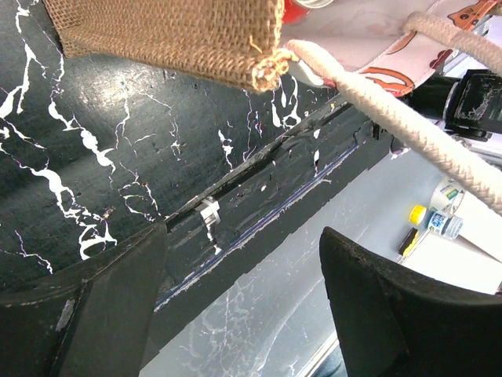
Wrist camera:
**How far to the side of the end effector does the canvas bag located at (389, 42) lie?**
Roughly 3.2 inches to the right.

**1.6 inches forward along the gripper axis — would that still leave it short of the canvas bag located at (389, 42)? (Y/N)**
Y.

